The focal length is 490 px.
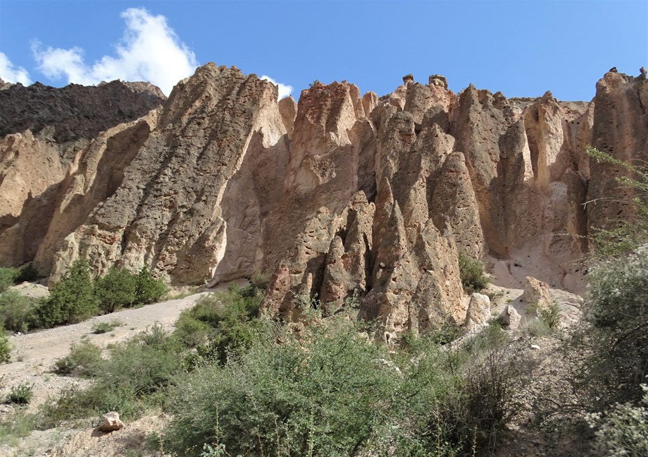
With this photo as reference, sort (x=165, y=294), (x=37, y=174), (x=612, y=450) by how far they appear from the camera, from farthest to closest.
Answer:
(x=37, y=174) > (x=165, y=294) > (x=612, y=450)

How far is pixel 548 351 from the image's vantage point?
7715mm

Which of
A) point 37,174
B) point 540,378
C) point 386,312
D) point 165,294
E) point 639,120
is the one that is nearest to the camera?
point 540,378

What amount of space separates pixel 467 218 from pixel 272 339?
437 inches

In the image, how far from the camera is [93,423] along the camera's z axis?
991 cm

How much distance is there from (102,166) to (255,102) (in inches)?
372

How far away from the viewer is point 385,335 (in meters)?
9.60

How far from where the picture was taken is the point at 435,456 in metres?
5.39

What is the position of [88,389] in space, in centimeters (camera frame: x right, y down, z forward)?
(-558, 381, 1160)

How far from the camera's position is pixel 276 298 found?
532 inches

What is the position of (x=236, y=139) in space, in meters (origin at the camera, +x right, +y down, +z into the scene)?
(-4.52, -4.60, 25.23)

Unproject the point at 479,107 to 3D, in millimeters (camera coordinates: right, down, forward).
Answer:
(6788, -5287, 21312)

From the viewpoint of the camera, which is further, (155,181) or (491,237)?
(155,181)

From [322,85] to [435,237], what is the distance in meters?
16.3

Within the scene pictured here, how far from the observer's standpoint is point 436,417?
5984 millimetres

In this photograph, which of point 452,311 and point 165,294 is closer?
point 452,311

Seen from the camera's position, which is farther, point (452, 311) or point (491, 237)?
point (491, 237)

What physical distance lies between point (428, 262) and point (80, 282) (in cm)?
1404

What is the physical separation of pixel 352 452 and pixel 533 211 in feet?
49.0

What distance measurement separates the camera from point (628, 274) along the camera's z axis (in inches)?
215

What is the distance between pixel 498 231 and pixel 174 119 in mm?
18377

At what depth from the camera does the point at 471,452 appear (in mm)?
5980

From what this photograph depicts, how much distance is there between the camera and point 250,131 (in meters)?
25.8
